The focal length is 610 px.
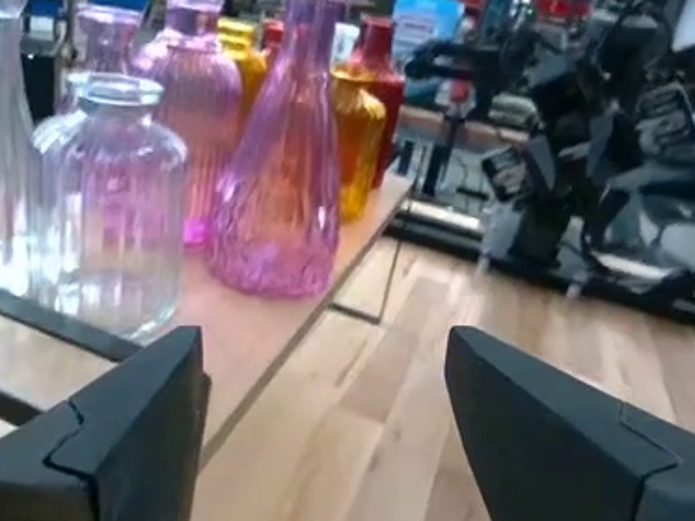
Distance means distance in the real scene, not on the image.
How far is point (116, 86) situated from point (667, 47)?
0.569 metres

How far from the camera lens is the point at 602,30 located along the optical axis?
60.2 cm

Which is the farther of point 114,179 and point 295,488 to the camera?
point 295,488

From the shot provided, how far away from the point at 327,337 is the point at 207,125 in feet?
0.954

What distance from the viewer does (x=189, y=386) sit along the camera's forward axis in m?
0.093

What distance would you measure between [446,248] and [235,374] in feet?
1.964

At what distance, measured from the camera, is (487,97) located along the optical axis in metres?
1.892

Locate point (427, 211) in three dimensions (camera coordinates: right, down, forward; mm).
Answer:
(116, -74, 916)

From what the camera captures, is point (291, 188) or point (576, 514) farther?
point (291, 188)

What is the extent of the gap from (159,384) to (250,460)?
333 millimetres

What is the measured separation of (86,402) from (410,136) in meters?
1.832

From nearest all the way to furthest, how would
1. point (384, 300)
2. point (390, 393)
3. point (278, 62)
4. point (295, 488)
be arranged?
point (278, 62), point (295, 488), point (390, 393), point (384, 300)

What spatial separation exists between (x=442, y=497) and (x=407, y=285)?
0.311m

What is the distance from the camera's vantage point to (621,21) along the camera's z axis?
0.598 m

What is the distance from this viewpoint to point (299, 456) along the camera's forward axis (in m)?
0.403

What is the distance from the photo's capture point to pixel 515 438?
8.6 cm

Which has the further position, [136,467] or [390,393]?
[390,393]

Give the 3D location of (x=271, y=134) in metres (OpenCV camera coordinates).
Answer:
(-0.036, -0.058, 0.277)

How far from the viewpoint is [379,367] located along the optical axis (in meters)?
0.525

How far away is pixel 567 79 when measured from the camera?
1.928 ft

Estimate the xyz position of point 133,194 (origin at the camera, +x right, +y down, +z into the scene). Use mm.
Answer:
(-79, -24, 214)

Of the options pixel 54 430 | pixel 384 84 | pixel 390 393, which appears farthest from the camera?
pixel 390 393

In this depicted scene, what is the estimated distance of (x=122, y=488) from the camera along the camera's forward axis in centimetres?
6.4
